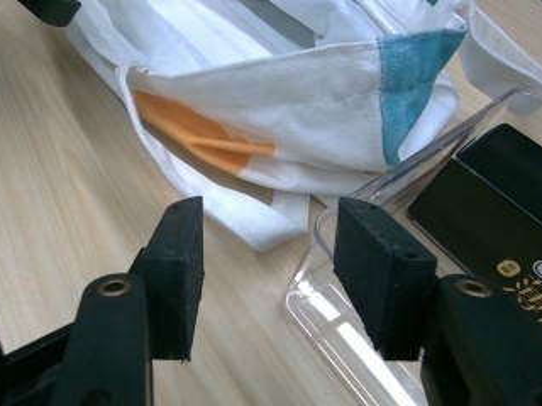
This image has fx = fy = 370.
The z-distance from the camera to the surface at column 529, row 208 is 17.8 centimeters.
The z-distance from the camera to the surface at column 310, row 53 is 16.1 centimeters.
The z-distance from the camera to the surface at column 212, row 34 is 31.5 centimeters.
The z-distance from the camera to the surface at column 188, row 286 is 7.7 centimeters.
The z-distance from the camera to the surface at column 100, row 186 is 21.7 centimeters.
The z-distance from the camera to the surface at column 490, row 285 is 7.3 centimeters.
